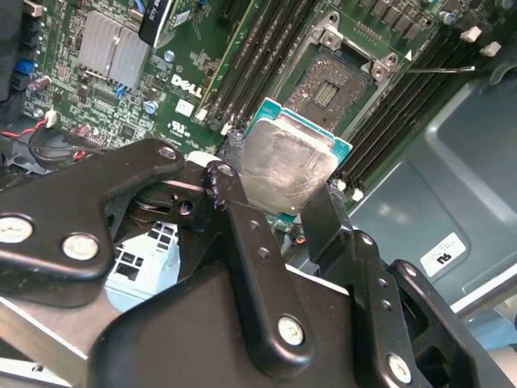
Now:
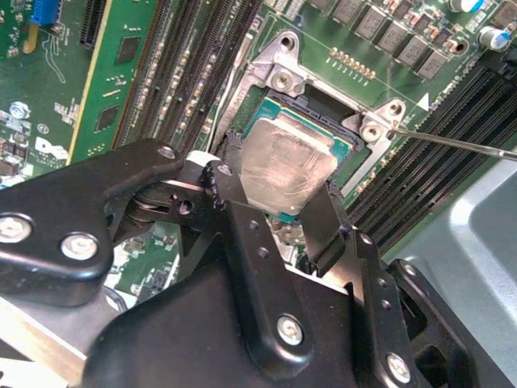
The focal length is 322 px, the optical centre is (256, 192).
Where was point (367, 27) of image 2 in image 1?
[378, 10]
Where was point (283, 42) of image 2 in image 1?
[330, 18]
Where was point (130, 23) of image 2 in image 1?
[256, 3]
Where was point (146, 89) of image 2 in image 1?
[248, 44]
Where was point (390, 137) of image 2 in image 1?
[389, 77]
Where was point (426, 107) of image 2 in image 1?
[410, 59]
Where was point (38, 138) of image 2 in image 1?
[174, 75]
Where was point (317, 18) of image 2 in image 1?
[350, 4]
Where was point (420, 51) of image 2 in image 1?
[406, 24]
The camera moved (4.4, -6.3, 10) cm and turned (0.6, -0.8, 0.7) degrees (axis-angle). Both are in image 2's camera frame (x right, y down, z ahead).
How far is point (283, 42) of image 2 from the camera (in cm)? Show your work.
Match in image 1: (330, 18)
Lens distortion: small
Corrected for the turn = (330, 18) rotated by (-0.6, 0.8, -0.7) degrees = (332, 21)
Shift in x = 332 - 283 = 49 px
Pixels from centre = 332 - 256 = 76 px
Depth = (focal length * move right - pixels from centre * move ahead) / shift = (322 * 4.4 - 76 * 10) / 49 = (1416.8 - 760) / 49 = 656.8 / 49 = 13.4 cm
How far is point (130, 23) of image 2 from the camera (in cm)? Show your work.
Match in image 1: (256, 3)
Lens distortion: small
Corrected for the turn = (256, 3) rotated by (-0.6, 0.8, -0.7) degrees = (258, 7)
Shift in x = 258 - 130 = 128 px
Pixels from centre = 258 - 256 = 2 px
Depth = (focal length * move right - pixels from centre * move ahead) / shift = (322 * 4.4 - 2 * 10) / 128 = (1416.8 - 20) / 128 = 1396.8 / 128 = 10.9 cm
